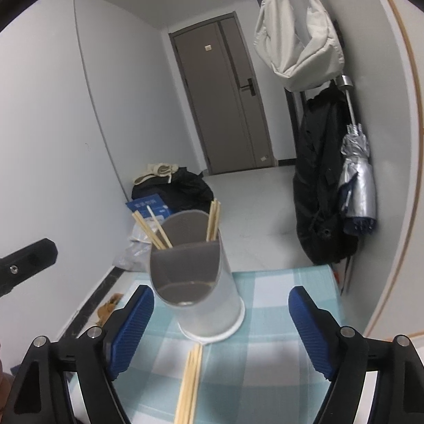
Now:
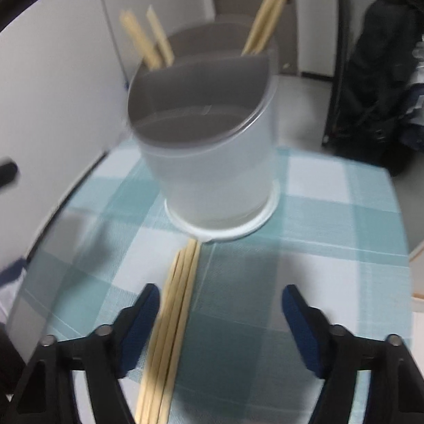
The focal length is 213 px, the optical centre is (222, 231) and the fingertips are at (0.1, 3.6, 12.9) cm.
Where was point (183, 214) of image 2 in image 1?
[190, 330]
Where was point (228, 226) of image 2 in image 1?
[217, 334]
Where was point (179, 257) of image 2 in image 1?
[190, 355]
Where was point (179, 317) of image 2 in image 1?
[193, 388]
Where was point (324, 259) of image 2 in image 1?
[278, 343]
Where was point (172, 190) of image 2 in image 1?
[182, 320]
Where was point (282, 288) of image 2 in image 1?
[250, 364]
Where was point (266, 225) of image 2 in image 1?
[240, 329]
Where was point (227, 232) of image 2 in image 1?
[217, 337]
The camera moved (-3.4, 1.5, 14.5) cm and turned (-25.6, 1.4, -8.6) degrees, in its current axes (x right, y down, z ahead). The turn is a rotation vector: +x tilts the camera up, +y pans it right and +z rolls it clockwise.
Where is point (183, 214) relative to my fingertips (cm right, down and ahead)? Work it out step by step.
Same point in image 1: (190, 330)
Lens distortion: too large to triangulate
Estimated depth ≈ 17.7 cm
Right of the camera = (x − centre x) × depth ÷ focal length = (183 − 222) × 17.7 ÷ 213 = -3.2 cm
Down from the camera = (y − centre y) × depth ÷ focal length = (214 − 231) × 17.7 ÷ 213 = -1.4 cm
From the fingertips = (right, down, depth) − fingertips = (-3.2, -1.4, 17.7) − (0.1, 3.6, 12.9) = (-3.3, -5.0, 4.8) cm
Would closing now pinch that exact spot? no
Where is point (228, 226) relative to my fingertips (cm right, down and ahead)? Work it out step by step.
Same point in image 1: (217, 334)
Lens distortion: too large to triangulate
Estimated depth ≈ 17.8 cm
Right of the camera = (x − centre x) × depth ÷ focal length = (228 − 222) × 17.8 ÷ 213 = 0.5 cm
Down from the camera = (y − centre y) × depth ÷ focal length = (226 − 231) × 17.8 ÷ 213 = -0.4 cm
From the fingertips = (right, down, depth) − fingertips = (0.5, -0.4, 17.8) − (0.1, 3.6, 12.9) = (0.4, -4.0, 4.9) cm
Would closing now pinch that exact spot? no
